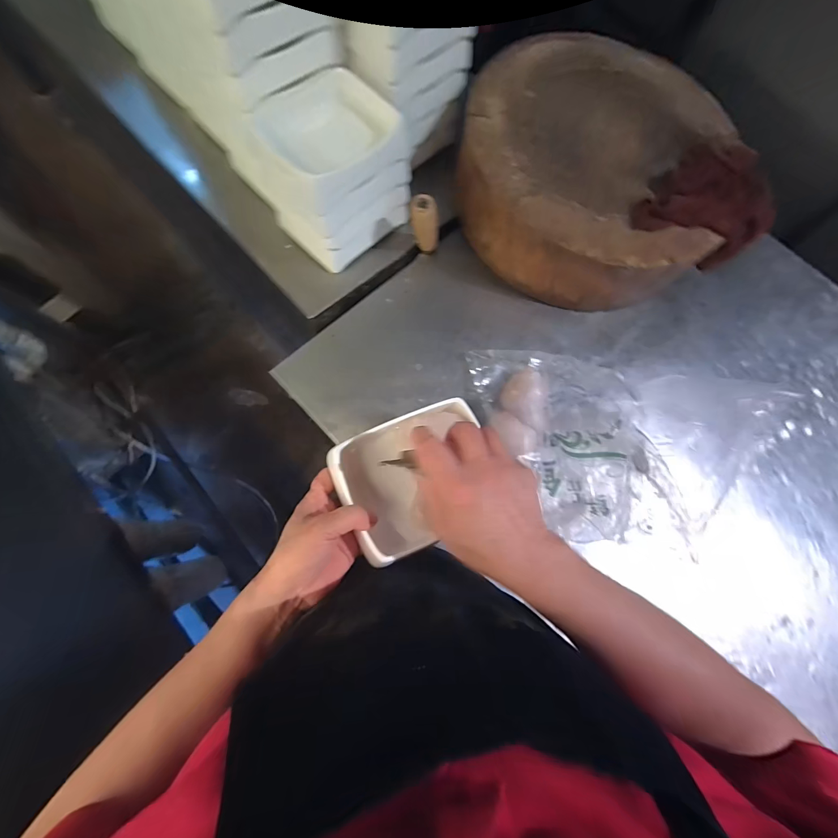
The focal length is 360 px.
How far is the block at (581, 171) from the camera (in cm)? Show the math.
Opposite edges: (461, 142), (741, 142)
True span ≈ 42.4 cm
Span in pixels = 741 − 461 = 280 px
Distance from the camera = focal length × true span ÷ span in pixels = 360 × 42.4 ÷ 280 = 54.5 cm
